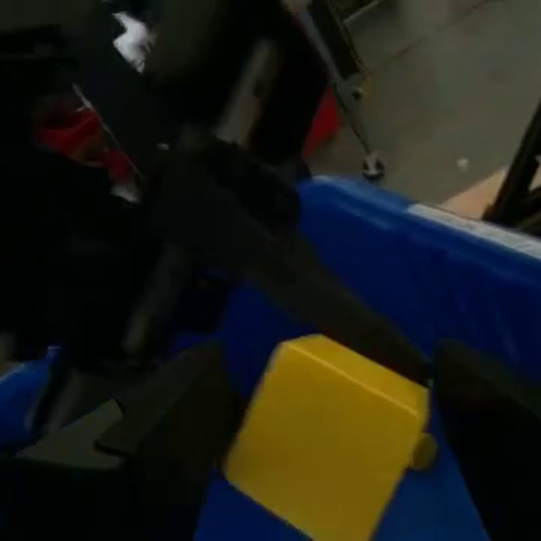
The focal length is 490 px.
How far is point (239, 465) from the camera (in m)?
0.106
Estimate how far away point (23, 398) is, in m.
0.367
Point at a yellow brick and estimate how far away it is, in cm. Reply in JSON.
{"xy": [320, 457], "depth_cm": 10.3}
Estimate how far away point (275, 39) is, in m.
0.148
